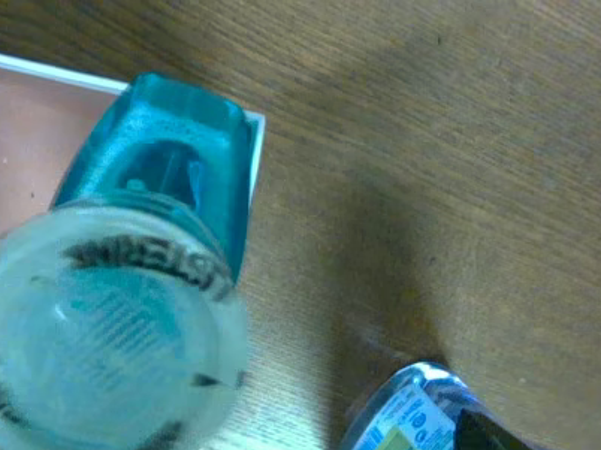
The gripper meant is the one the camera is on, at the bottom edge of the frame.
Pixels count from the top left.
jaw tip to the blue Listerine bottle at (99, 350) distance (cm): 5.5
